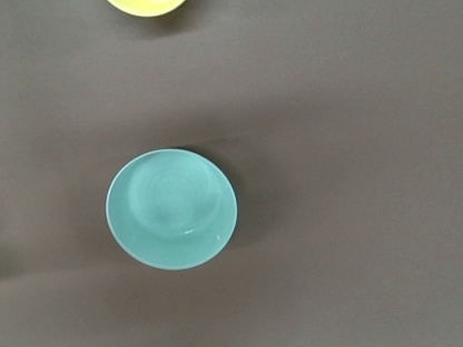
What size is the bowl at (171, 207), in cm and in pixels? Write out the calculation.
True span ≈ 12.5 cm
Edges: (106, 209), (236, 209)
Apparent span = 236 − 106 = 130 px
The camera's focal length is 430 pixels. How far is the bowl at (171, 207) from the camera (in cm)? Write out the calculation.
Distance = focal length × true span ÷ apparent span = 430 × 12.5 ÷ 130 = 41.3 cm
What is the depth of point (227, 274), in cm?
47.6
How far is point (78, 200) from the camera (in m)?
0.441
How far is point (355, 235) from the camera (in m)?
0.456
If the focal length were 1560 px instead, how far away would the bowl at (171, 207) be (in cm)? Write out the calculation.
Distance = focal length × true span ÷ apparent span = 1560 × 12.5 ÷ 130 = 150.0 cm
